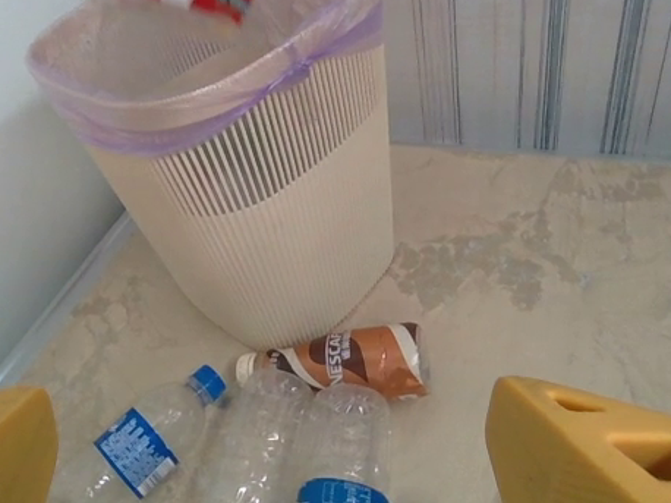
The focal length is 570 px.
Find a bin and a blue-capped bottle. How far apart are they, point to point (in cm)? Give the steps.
Bin: pixel (239, 142), depth: about 37.0 cm
Blue-capped bottle: pixel (343, 443), depth: about 41.2 cm
Offset across the image: about 22.5 cm
Depth offset = 41.2 - 37.0 = 4.2 cm
Distance = sqrt(offset across the image^2 + depth offset^2) = sqrt(22.5^2 + 4.2^2) = 22.9 cm
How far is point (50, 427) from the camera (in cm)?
9.4
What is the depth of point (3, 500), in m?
0.078
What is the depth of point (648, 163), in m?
0.603
